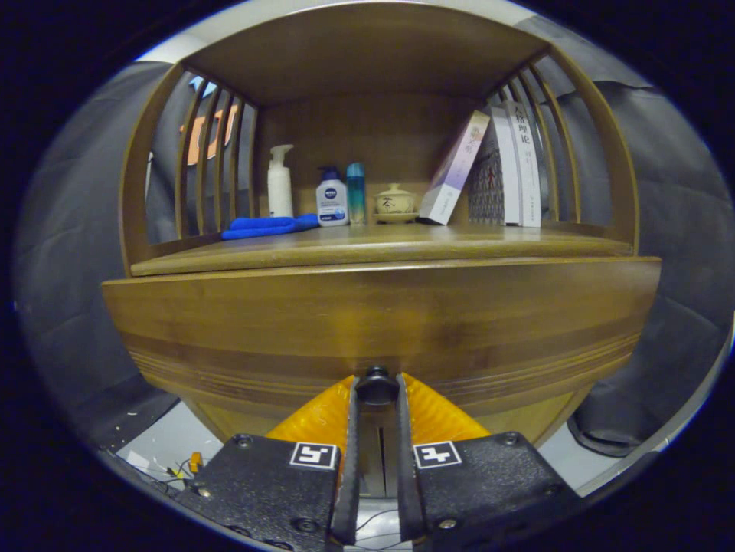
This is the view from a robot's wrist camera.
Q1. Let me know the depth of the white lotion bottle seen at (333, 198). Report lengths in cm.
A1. 44.6 cm

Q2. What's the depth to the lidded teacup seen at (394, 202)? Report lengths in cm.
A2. 40.8 cm

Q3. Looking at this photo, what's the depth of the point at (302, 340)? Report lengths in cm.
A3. 14.5 cm

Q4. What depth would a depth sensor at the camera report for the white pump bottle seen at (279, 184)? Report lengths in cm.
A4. 40.0 cm

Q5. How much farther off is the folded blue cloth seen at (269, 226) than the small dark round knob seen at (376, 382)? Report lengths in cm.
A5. 23.1 cm

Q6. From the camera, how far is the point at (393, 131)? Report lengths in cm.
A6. 43.2 cm

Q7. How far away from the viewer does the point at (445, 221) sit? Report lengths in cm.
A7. 33.9 cm

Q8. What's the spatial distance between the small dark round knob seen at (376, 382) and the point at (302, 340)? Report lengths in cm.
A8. 5.4 cm

